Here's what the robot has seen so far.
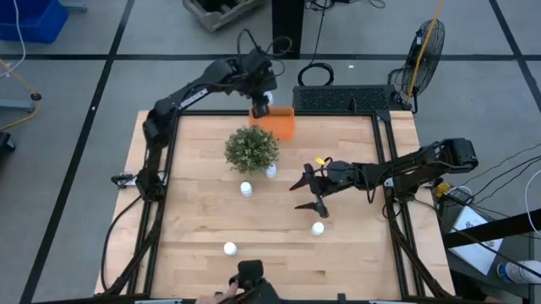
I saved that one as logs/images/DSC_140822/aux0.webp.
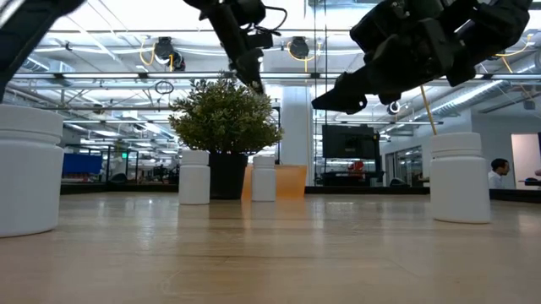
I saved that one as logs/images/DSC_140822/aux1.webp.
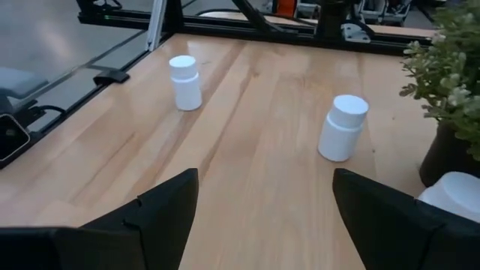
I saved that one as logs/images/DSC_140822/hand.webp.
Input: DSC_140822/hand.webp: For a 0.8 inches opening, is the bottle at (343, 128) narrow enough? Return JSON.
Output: {"result": false}
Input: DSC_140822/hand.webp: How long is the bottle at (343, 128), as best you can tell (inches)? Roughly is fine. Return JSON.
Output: {"result_in": 3}
